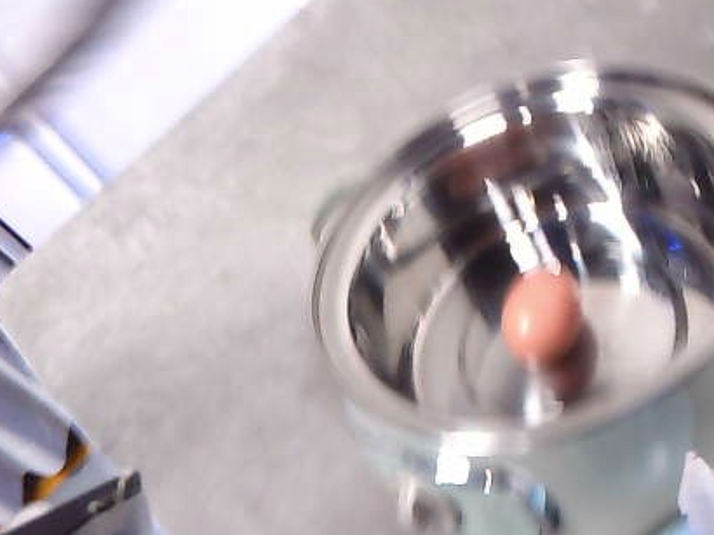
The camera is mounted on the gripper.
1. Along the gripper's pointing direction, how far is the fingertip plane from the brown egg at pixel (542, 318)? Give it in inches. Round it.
11 in.
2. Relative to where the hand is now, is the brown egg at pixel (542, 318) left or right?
Right.
